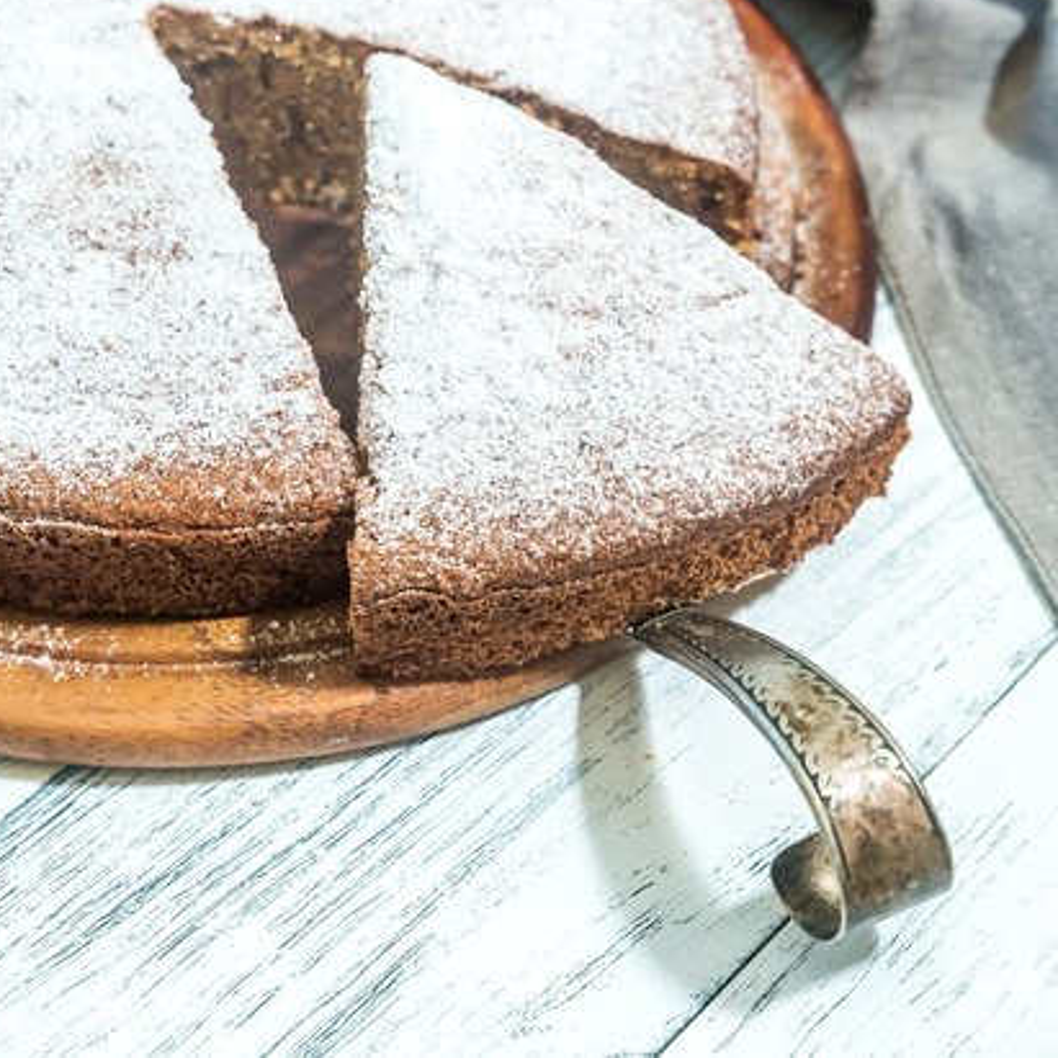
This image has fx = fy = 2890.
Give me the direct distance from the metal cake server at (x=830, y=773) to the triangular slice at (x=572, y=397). Approx. 83 mm.
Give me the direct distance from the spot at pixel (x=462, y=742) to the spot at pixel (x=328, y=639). Approx. 34 mm.
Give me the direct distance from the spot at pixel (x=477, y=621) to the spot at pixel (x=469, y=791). Approx. 35 mm.
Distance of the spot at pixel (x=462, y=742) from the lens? Approx. 515 mm.
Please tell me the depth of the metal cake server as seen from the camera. Approx. 458 mm.
